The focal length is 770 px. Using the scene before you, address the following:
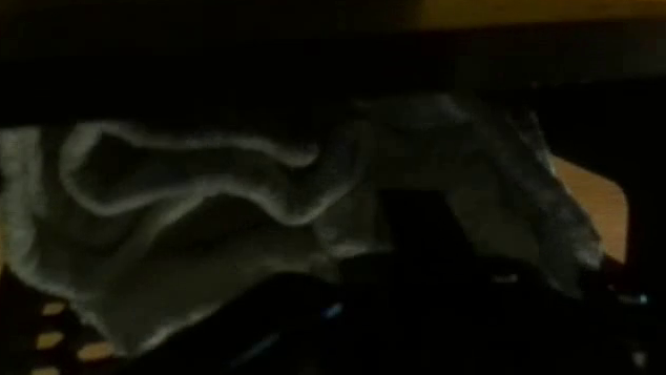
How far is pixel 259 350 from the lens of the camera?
0.352 ft

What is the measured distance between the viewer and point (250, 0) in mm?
228

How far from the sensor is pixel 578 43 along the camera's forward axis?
0.433ft

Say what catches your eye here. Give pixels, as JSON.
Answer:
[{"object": "white towel", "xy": [187, 237]}]

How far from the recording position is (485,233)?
0.17m

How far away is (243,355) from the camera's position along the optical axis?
0.345ft
